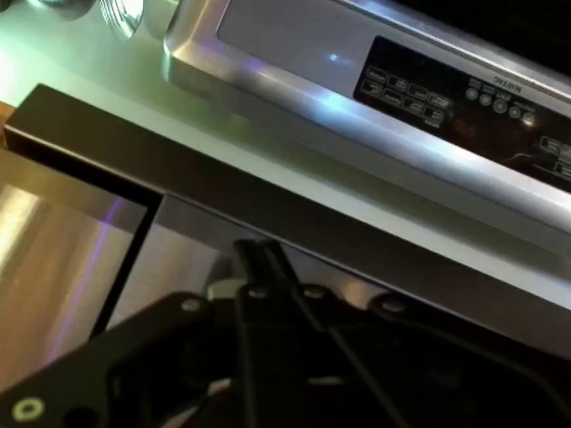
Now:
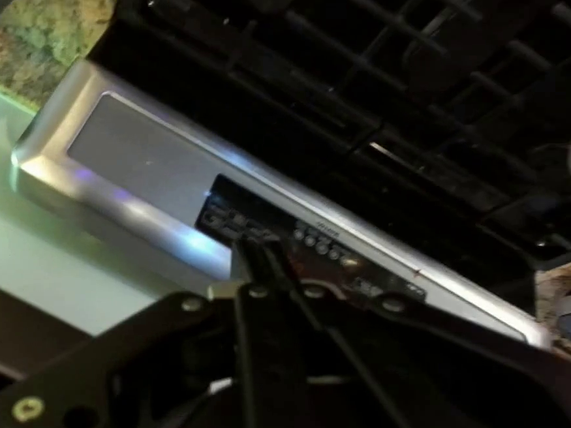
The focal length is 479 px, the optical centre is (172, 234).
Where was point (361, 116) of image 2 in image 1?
out of view
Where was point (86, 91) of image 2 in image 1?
out of view
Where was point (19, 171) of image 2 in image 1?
[171, 61]
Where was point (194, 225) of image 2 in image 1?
[351, 95]
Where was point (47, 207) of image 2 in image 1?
[199, 93]
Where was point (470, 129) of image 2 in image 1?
out of view
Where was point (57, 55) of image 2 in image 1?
out of view
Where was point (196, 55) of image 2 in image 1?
out of view
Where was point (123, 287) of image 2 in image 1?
[274, 167]
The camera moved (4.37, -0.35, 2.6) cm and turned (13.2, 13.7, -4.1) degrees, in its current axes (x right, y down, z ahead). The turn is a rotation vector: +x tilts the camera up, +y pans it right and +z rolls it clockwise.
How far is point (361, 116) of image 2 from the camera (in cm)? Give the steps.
Match in image 1: out of view, so can't triangulate
Depth: about 62.1 cm
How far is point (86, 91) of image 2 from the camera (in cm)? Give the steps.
Match in image 1: out of view, so can't triangulate
Depth: about 57.6 cm
